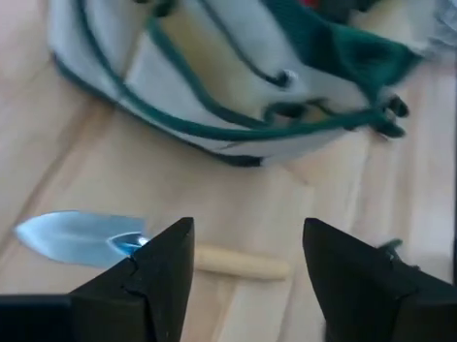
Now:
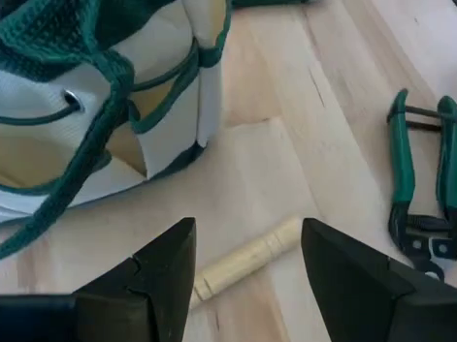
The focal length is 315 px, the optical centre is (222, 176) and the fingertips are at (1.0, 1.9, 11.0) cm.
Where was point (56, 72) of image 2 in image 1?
[316, 65]
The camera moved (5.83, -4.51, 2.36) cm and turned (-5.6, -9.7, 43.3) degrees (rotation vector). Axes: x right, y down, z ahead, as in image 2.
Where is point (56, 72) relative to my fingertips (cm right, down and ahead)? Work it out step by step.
Same point in image 1: (316, 65)
Lens distortion: small
With the camera's turn undone = (316, 65) rotated by (5.6, 9.7, -43.3) degrees = (252, -32)
Shift in x = 252 − 56 = 196 px
Pixels from centre = 252 − 222 = 30 px
Depth = (focal length × move right − pixels from centre × move ahead) ÷ shift = (315 × 5.83 − 30 × 2.36) ÷ 196 = (1836.45 − 70.8) ÷ 196 = 1765.65 ÷ 196 = 9.0 cm
Right of the camera = (x − centre x) × depth ÷ focal length = (56 − 222) × 9.0 ÷ 315 = -4.7 cm
Down from the camera = (y − centre y) × depth ÷ focal length = (72 − 176) × 9.0 ÷ 315 = -3.0 cm
Offset = (right, down, depth) − fingertips = (-4.7, -3.0, 9.0) − (1.0, 1.9, 11.0) = (-5.7, -4.9, -2.0) cm
Between the fingers? no
